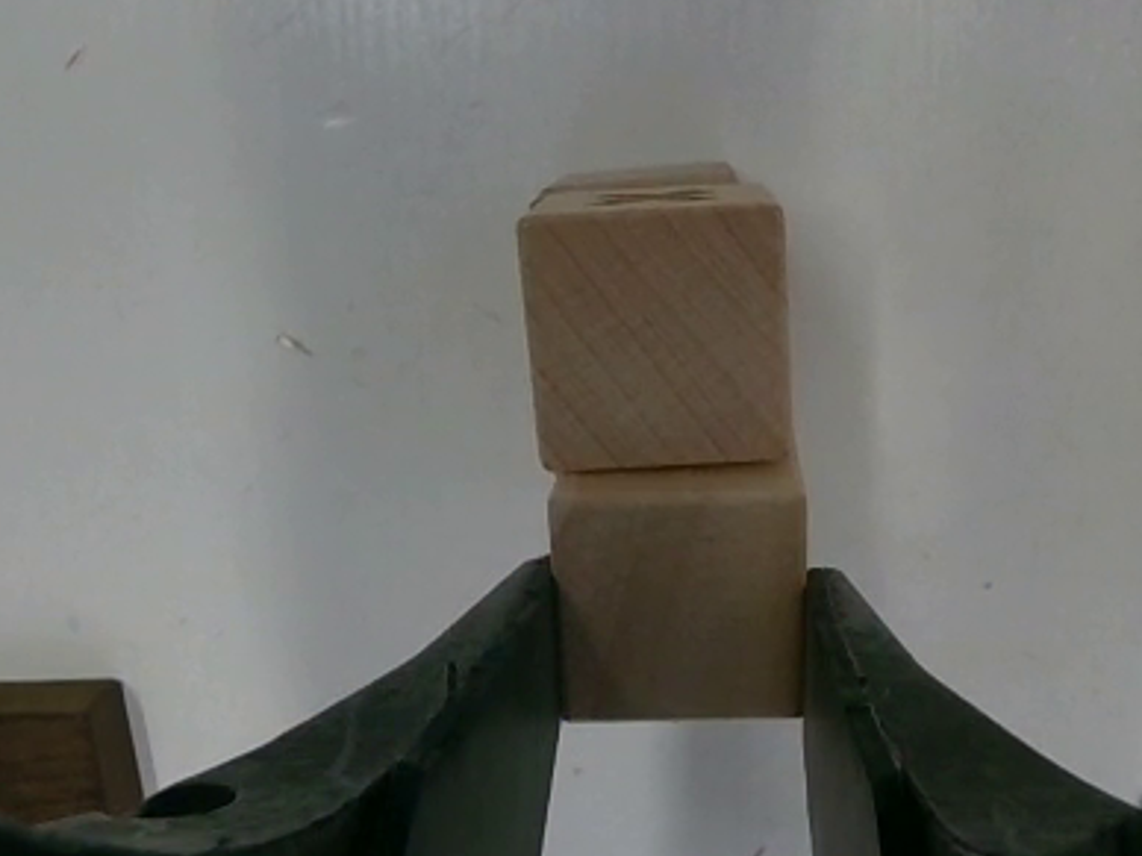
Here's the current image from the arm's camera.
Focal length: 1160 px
Q1. For this image, determine the depth of the light-tan wood block at (651, 283). (in centimeters)
A1. 12.8 cm.

Q2. How much is the width of the light-tan wood block at (651, 283), in centimeters?
A2. 2.9 cm.

